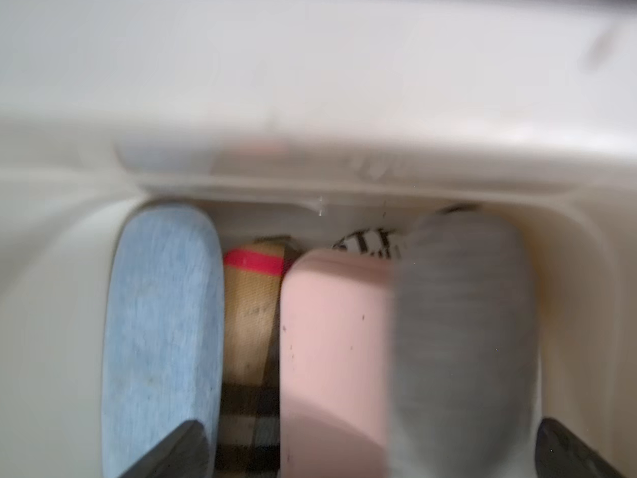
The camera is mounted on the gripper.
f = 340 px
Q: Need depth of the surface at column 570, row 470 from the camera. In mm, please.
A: Approximately 70 mm.
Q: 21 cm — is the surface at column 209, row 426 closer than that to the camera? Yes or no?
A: Yes.
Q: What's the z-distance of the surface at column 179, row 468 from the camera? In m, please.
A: Looks like 0.088 m.
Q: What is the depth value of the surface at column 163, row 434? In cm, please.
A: 15.0 cm from the camera.
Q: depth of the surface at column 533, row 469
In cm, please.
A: Roughly 10.6 cm.
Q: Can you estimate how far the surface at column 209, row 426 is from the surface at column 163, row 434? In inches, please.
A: Roughly 0.7 in.
